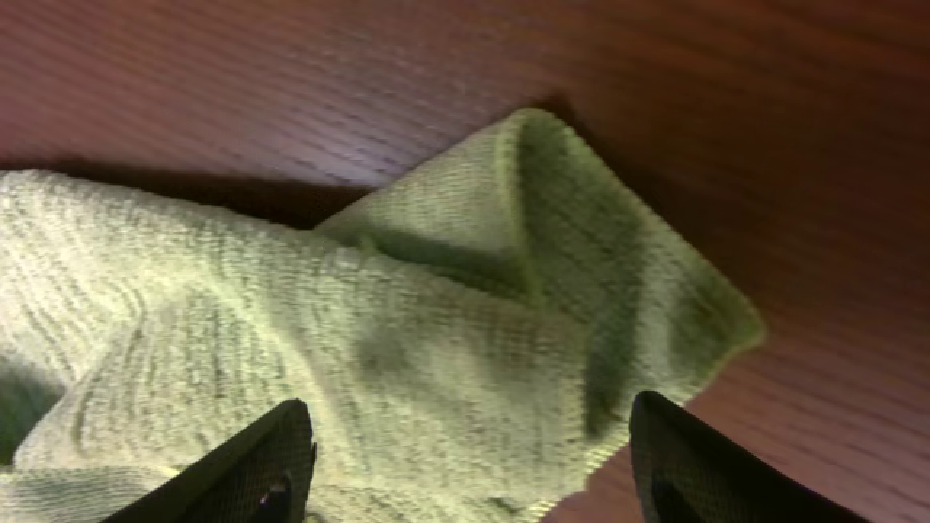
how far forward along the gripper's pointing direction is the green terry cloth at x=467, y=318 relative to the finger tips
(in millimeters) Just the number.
23
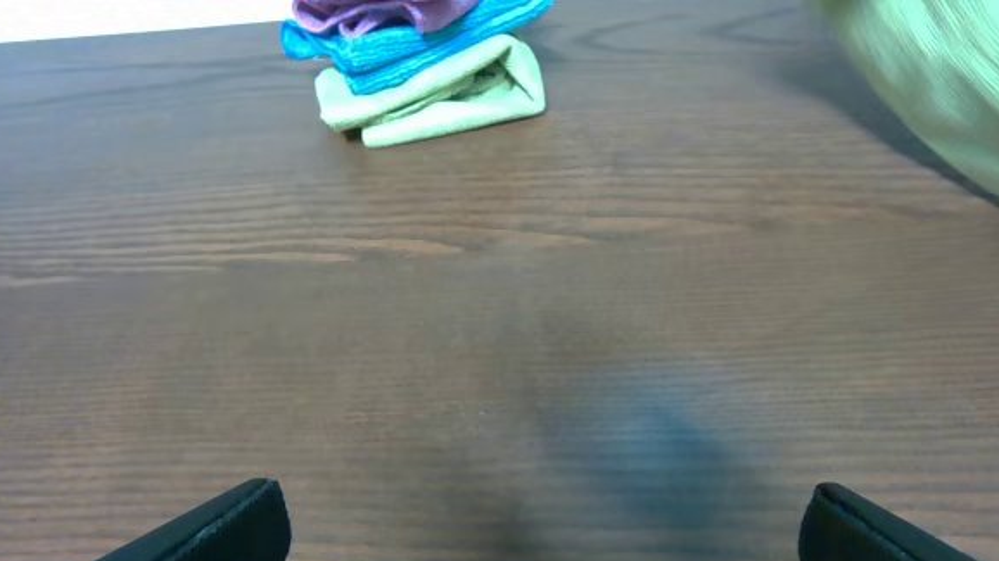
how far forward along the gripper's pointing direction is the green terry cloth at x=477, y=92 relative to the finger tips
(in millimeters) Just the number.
349
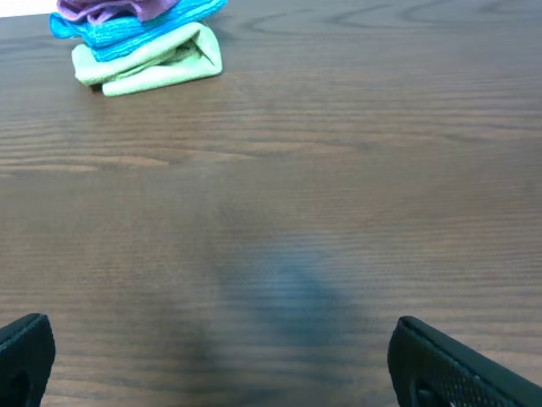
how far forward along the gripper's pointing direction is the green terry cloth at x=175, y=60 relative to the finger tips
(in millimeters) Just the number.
348
